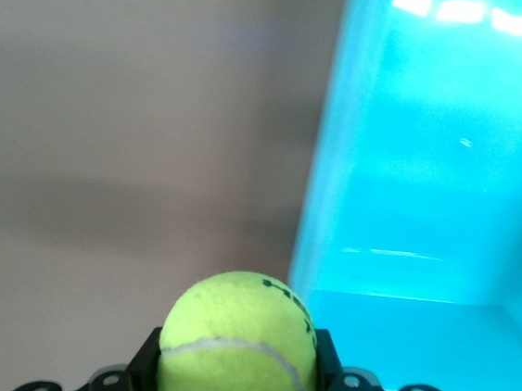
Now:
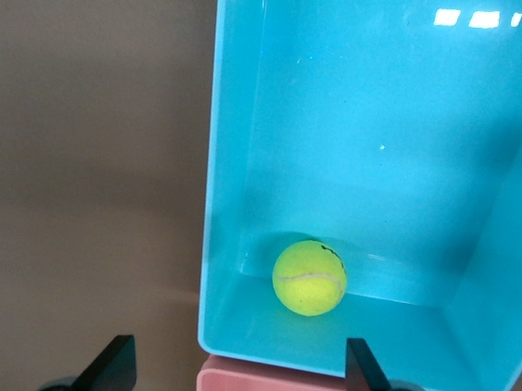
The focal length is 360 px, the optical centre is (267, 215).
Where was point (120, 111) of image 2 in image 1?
[192, 120]
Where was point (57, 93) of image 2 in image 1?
[110, 99]
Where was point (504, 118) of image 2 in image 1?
out of view
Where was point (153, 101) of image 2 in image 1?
[234, 107]
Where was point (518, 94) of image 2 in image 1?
out of view
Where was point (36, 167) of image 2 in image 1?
[73, 191]
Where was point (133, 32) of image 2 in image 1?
[218, 25]
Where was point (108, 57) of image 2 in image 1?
[183, 55]
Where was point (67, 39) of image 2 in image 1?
[129, 32]
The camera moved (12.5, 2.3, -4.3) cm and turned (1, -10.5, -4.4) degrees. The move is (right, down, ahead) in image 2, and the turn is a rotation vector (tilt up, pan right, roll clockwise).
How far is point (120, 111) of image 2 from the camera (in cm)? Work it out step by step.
Same point in image 1: (192, 120)
Lens distortion: small
Corrected for the turn = (192, 120) rotated by (-1, 10.5, 4.4) degrees = (266, 126)
Disparity in x = 266 − 120 = 146 px
Pixels from centre = 266 − 267 = -1 px
Depth = (focal length × move right − pixels from centre × move ahead) / disparity = (360 × 12.5 − (-1) × (-4.3)) / 146 = (4500 − 4.3) / 146 = 4495.7 / 146 = 30.8 cm
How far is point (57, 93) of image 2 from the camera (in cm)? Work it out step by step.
Same point in image 1: (110, 99)
Lens distortion: small
Corrected for the turn = (110, 99) rotated by (-1, 10.5, 4.4) degrees = (192, 104)
Disparity in x = 192 − 57 = 135 px
Pixels from centre = 192 − 267 = -75 px
Depth = (focal length × move right − pixels from centre × move ahead) / disparity = (360 × 12.5 − (-75) × (-4.3)) / 135 = (4500 − 322.5) / 135 = 4177.5 / 135 = 30.9 cm
